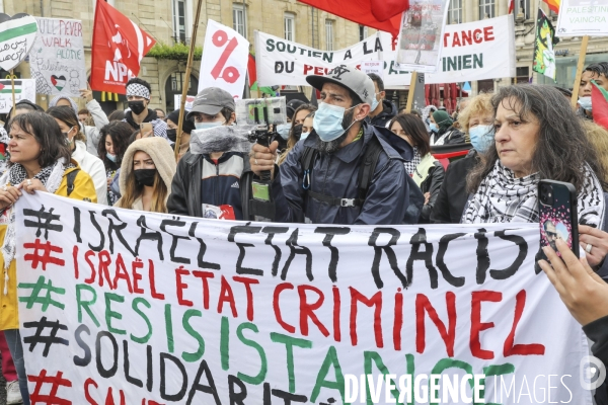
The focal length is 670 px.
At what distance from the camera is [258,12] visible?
98.2 feet

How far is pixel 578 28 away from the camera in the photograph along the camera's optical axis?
579 cm

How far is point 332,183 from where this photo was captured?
324 centimetres

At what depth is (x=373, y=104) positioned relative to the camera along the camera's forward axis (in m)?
3.35

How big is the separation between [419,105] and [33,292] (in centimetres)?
1251

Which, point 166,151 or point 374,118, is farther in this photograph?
point 374,118

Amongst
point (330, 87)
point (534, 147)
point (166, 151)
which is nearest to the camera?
point (534, 147)

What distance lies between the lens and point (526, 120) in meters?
2.40

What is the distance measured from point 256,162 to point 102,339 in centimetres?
122

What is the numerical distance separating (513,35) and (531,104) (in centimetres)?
633

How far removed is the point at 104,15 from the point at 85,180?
16.3 ft

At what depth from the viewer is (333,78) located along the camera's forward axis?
329 cm

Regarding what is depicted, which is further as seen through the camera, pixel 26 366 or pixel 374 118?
pixel 374 118

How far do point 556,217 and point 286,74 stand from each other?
291 inches

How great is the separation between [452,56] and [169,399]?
662cm

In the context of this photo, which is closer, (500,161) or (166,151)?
(500,161)

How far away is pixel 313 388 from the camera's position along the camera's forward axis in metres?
2.69

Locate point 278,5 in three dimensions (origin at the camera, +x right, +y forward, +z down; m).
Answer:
(-1.19, 30.73, -9.05)

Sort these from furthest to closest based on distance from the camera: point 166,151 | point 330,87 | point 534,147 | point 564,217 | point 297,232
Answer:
point 166,151 → point 330,87 → point 297,232 → point 534,147 → point 564,217

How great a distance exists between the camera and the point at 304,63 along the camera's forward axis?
8.56 metres

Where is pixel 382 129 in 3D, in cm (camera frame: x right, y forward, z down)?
(39, 335, -37)

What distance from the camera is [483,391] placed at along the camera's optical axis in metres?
2.40

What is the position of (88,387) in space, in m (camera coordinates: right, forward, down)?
(-1.10, 3.42, 0.95)
